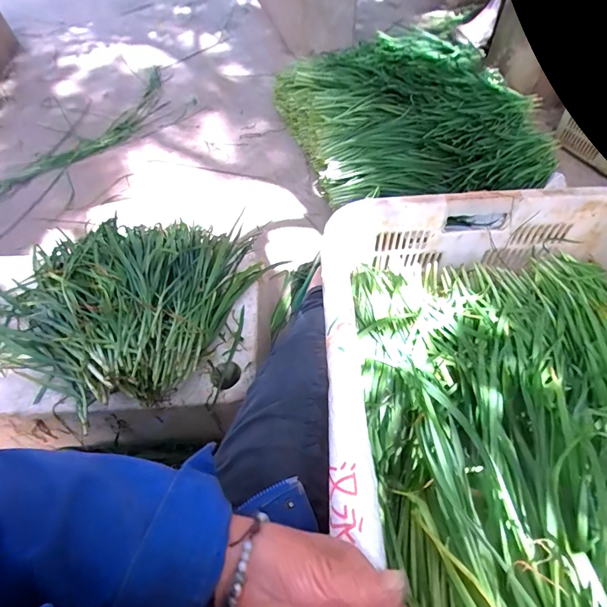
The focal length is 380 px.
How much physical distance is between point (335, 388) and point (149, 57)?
1563 mm

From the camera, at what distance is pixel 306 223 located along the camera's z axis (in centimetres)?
107.5

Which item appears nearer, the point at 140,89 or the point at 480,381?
the point at 480,381

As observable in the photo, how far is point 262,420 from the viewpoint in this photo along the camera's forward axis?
16.30 inches

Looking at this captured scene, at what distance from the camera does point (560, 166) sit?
110.1 centimetres

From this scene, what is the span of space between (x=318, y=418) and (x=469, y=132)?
91.0cm

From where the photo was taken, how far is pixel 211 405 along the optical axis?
23.05 inches

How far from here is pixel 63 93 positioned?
135.0 cm

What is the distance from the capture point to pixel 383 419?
19.64 inches

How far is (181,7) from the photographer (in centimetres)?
187.0

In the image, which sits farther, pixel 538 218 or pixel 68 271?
pixel 68 271

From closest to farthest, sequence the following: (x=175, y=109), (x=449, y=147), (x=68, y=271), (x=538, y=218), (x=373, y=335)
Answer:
(x=373, y=335), (x=538, y=218), (x=68, y=271), (x=449, y=147), (x=175, y=109)

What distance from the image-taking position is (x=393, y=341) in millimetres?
519

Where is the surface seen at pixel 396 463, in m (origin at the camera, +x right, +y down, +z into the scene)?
(0.120, 0.206, 0.484)

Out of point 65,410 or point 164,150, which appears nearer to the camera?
point 65,410

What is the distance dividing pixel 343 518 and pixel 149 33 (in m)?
1.982

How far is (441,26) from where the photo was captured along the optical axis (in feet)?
5.449

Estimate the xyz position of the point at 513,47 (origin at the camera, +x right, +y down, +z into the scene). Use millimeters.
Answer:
(683, -832, 1221)

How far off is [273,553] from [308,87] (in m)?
1.163

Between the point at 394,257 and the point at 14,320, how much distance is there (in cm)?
68.0

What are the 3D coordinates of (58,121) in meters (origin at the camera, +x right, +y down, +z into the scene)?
(-0.812, -0.602, 1.245)

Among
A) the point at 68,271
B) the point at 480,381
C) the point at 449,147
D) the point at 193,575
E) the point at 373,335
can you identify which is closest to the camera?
the point at 193,575

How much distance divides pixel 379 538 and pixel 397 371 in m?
0.221
